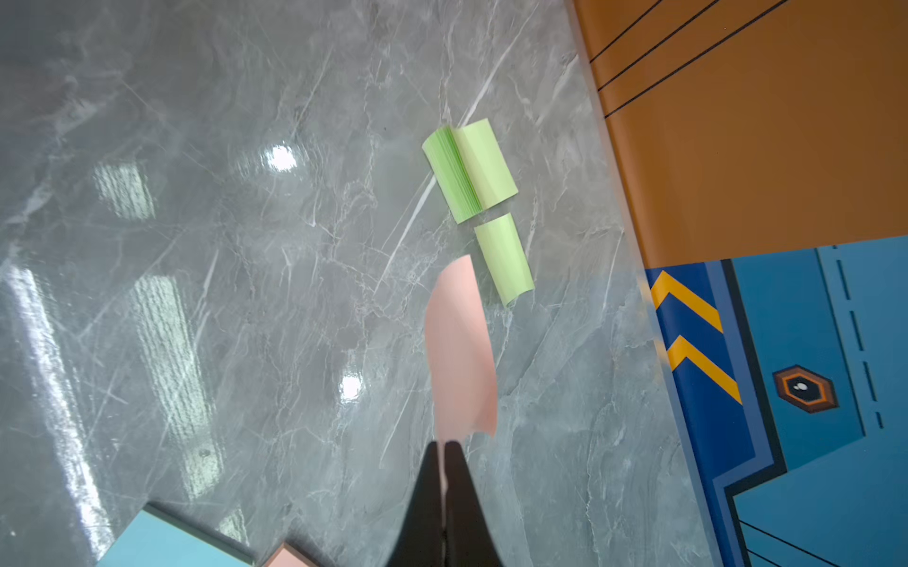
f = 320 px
What width must the gripper clear to close on the green page at pixel (496, 235)? I need it in millimeters. Reply in plain English.
The breadth of the green page at pixel (496, 235) is about 38 mm.
